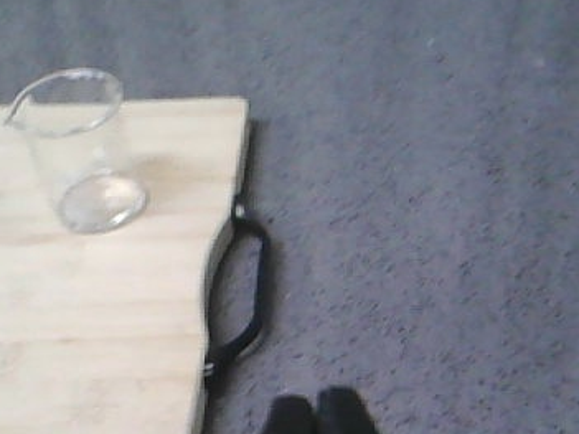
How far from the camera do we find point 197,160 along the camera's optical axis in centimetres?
43.1

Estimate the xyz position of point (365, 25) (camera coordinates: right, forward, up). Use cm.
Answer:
(5.3, 55.9, 13.2)

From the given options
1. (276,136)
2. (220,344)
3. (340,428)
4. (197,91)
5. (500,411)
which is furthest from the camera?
(197,91)

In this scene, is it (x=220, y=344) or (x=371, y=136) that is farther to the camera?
(x=371, y=136)

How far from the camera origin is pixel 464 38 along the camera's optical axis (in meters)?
0.533

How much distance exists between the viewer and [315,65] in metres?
0.526

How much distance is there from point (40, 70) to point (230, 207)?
0.226 metres

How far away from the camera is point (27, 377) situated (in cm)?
33.1

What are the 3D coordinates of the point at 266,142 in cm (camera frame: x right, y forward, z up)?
(-1.3, 46.7, 4.3)

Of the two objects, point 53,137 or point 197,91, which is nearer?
point 53,137

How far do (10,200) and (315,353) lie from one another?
18.4cm

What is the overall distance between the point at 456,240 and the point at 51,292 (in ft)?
0.625

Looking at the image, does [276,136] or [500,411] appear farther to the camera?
[276,136]

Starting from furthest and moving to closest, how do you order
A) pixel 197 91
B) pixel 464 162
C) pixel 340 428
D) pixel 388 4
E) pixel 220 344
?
pixel 388 4
pixel 197 91
pixel 464 162
pixel 220 344
pixel 340 428

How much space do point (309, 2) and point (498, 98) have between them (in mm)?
179

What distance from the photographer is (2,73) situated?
0.555m

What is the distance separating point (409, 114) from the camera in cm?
47.4

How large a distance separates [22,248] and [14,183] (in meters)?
0.052

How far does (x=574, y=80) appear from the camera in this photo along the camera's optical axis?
485 mm

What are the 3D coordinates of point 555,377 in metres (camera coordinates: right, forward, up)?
(0.109, 0.326, -0.065)

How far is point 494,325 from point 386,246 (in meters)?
0.069

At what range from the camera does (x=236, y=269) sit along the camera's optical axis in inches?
15.41

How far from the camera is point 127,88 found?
527 millimetres
